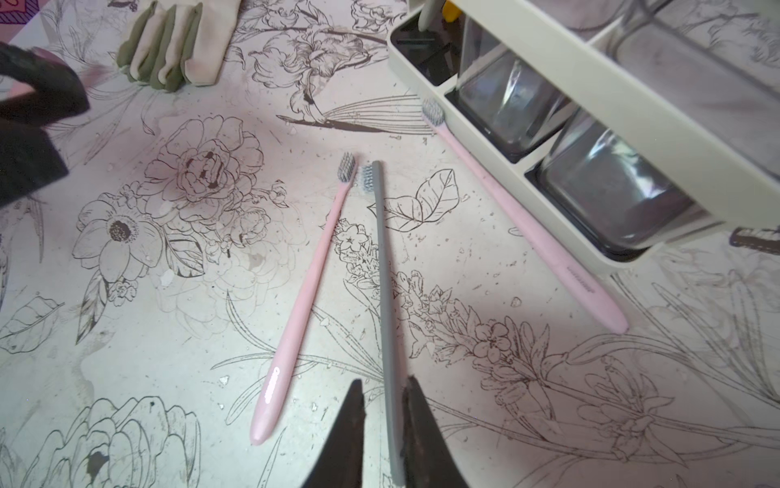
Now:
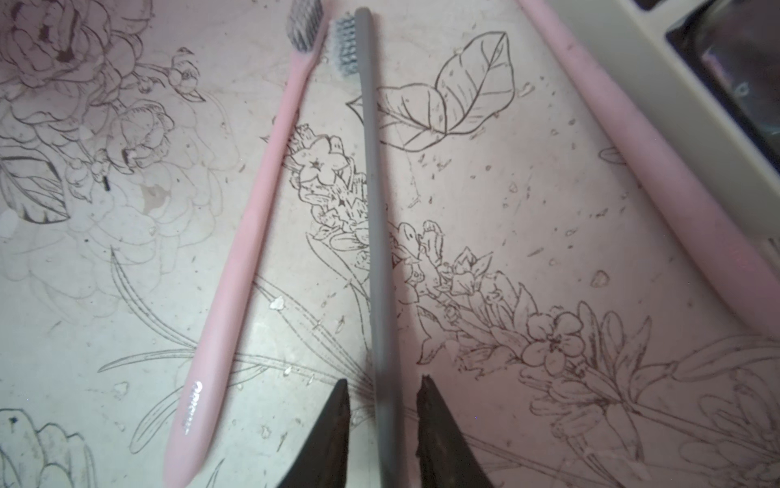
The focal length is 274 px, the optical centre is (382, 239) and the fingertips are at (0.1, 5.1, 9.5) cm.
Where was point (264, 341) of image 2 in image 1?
[315, 346]
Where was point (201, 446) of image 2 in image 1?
[273, 418]
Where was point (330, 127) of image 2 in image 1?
[358, 219]
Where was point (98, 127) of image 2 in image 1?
[227, 222]
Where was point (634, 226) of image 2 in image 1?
[532, 270]
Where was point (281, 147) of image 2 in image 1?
[330, 231]
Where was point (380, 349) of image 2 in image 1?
[387, 347]
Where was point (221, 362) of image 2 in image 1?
[289, 361]
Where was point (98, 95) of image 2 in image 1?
[229, 205]
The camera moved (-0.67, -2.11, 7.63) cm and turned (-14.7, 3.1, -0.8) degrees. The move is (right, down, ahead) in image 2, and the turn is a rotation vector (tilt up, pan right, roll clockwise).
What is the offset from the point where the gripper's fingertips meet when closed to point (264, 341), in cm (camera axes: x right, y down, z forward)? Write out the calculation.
In image 1: (315, 346)
Lens distortion: small
Corrected for the turn = (315, 346) rotated by (14.7, -3.1, 0.8) degrees = (303, 271)
Parallax in y = 271 - 341 = -70 px
Pixels from centre = 271 - 239 = 32 px
Depth = (focal length * move down - pixels from centre * move ahead) / parallax = (274 * (-2.11) - 32 * 7.63) / (-70) = (-578.14 - 244.16) / (-70) = -822.3 / (-70) = 11.7 cm
Right of the camera ≈ -5.1 cm
Down from the camera ≈ 4.0 cm
Offset = (right, down, depth) - fingertips = (-5.1, 4.0, 11.7) - (0.1, 5.1, 9.5) = (-5.2, -1.1, 2.2) cm
If I closed now, would that point be between the fingertips? no
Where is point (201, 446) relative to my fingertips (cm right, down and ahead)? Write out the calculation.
In image 1: (273, 418)
Lens distortion: small
Corrected for the turn = (273, 418) rotated by (14.7, -3.1, 0.8) degrees = (268, 332)
Parallax in y = 332 - 446 = -114 px
Pixels from centre = 332 - 239 = 93 px
Depth = (focal length * move down - pixels from centre * move ahead) / parallax = (274 * (-2.11) - 93 * 7.63) / (-114) = (-578.14 - 709.59) / (-114) = -1287.73 / (-114) = 11.3 cm
Right of the camera ≈ -7.5 cm
Down from the camera ≈ 8.0 cm
Offset = (right, down, depth) - fingertips = (-7.5, 8.0, 11.3) - (0.1, 5.1, 9.5) = (-7.6, 2.9, 1.8) cm
If I closed now, would that point be between the fingertips? no
